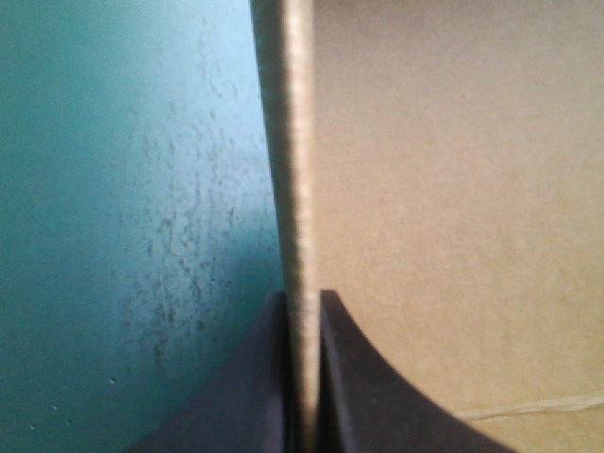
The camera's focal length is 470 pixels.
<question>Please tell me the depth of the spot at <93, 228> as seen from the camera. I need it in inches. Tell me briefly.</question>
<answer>Close to 11.2 inches.</answer>
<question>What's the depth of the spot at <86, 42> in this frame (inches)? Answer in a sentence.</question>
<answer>It's 12.8 inches away.</answer>
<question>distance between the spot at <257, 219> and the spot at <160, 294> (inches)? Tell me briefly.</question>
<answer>~3.0 inches</answer>
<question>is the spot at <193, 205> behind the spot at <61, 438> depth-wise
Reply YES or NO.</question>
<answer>YES</answer>
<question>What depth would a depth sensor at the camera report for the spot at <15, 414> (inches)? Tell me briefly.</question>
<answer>Close to 9.7 inches.</answer>
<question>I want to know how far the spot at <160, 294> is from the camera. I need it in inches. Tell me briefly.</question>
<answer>Approximately 11.0 inches.</answer>
